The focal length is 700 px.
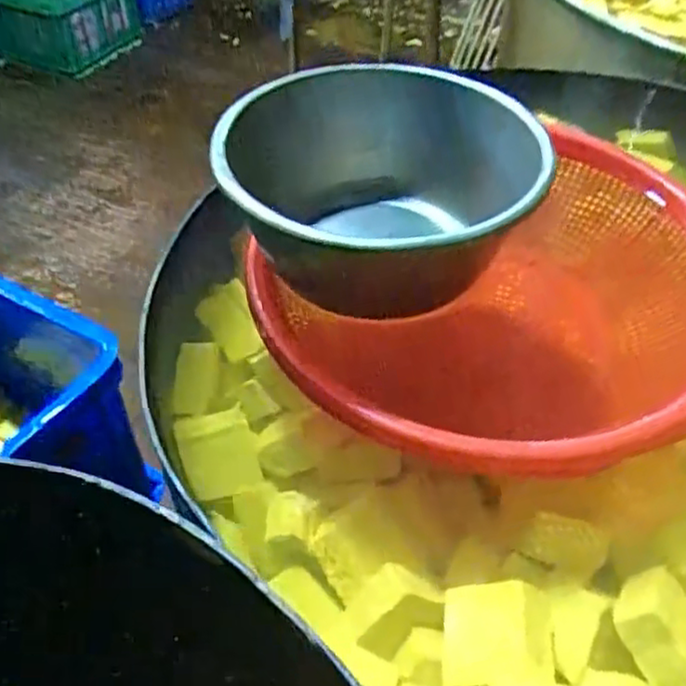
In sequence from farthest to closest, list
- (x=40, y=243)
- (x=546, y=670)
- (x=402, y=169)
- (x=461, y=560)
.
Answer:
(x=40, y=243) > (x=402, y=169) > (x=461, y=560) > (x=546, y=670)

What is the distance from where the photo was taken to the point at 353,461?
44.1 cm

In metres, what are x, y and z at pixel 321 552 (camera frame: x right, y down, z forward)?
(-0.012, 0.120, 0.403)

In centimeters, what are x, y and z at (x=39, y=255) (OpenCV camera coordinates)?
(-91.5, -26.5, 212.5)

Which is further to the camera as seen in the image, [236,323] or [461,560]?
[236,323]

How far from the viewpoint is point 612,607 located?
0.367 m

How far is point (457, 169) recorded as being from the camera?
1.570ft

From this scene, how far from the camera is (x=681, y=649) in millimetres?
348

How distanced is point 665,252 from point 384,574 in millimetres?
309

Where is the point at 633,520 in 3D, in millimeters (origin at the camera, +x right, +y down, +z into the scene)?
(168, 103, 408)

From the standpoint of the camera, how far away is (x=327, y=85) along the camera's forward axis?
1.525 feet

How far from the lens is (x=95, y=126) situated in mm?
2476

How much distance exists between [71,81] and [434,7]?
1373 mm

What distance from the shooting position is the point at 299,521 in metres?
0.417

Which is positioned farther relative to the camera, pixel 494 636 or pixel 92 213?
pixel 92 213

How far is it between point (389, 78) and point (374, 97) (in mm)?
16

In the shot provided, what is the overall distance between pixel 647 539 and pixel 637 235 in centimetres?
22.9

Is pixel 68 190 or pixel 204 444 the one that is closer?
pixel 204 444

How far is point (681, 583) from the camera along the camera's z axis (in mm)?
383

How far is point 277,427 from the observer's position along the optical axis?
0.445 meters

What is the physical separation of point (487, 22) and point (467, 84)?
98.16 inches

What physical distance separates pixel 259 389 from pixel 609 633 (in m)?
0.245

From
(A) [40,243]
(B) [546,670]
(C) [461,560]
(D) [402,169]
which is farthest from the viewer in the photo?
(A) [40,243]
